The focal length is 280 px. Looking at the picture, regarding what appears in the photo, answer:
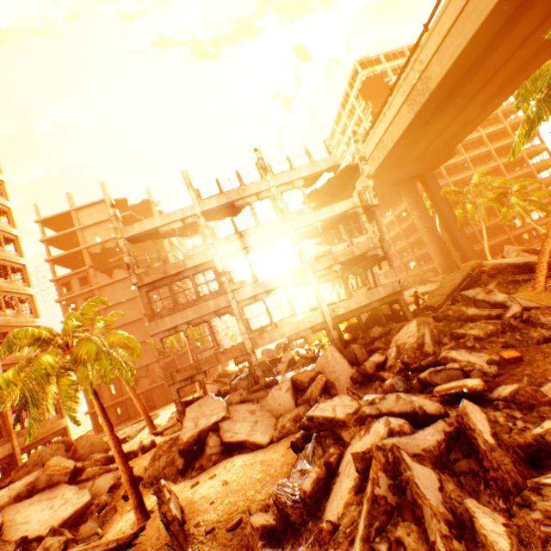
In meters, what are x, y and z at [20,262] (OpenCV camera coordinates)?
(-23.32, -1.22, 25.17)

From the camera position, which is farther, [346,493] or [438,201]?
[438,201]

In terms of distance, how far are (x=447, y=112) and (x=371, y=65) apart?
1494 inches

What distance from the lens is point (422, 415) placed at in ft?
19.6

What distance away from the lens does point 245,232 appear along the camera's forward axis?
17.5 metres

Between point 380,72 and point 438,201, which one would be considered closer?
point 438,201

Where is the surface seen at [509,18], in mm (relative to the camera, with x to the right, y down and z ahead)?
(14675, -16135, 17297)

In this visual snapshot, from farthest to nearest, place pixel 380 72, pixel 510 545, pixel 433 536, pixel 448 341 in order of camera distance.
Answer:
pixel 380 72 > pixel 448 341 > pixel 433 536 > pixel 510 545

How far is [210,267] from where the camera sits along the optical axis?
1702 cm

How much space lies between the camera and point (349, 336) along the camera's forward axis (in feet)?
71.3

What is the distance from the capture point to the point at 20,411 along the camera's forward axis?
7.86 meters

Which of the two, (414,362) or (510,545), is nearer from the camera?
(510,545)

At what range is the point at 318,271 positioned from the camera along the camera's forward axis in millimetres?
17281

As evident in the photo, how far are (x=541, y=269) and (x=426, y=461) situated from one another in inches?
570

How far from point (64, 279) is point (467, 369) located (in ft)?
154

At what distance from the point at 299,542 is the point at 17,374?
11332mm

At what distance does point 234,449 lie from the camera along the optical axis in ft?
37.7

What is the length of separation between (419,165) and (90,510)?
133 ft

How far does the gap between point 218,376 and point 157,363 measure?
32.1 metres

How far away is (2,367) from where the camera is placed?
19750 millimetres

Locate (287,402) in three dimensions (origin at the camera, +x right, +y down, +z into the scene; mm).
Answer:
(555, 6064, 13156)

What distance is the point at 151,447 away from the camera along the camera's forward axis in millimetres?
16453

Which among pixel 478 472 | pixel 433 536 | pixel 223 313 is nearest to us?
pixel 433 536
